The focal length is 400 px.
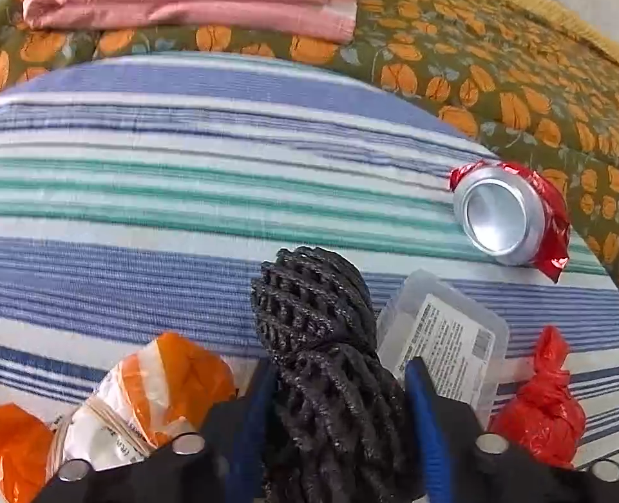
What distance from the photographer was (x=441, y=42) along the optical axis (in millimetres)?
419

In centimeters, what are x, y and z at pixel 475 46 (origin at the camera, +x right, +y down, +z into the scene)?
(22.5, -29.3, 46.7)

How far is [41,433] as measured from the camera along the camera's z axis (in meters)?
0.10

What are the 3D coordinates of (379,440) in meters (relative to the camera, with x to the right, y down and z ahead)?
(0.017, 0.048, 0.091)

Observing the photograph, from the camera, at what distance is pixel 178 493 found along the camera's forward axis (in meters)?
0.06

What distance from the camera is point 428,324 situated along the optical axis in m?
0.16

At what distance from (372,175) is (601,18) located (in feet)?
8.85

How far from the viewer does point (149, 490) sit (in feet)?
0.20

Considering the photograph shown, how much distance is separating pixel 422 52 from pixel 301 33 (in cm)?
13.4

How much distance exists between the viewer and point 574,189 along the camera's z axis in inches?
16.36

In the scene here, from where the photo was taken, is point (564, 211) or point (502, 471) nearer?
point (502, 471)

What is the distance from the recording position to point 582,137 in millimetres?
428

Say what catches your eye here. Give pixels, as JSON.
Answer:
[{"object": "black foam net", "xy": [330, 393]}]

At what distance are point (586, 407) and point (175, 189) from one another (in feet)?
0.94

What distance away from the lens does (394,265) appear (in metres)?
0.22

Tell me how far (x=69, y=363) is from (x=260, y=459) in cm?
11.2

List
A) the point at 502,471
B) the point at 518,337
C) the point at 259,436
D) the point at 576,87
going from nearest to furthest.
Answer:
the point at 502,471 < the point at 259,436 < the point at 518,337 < the point at 576,87

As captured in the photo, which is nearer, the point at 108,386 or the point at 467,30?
the point at 108,386
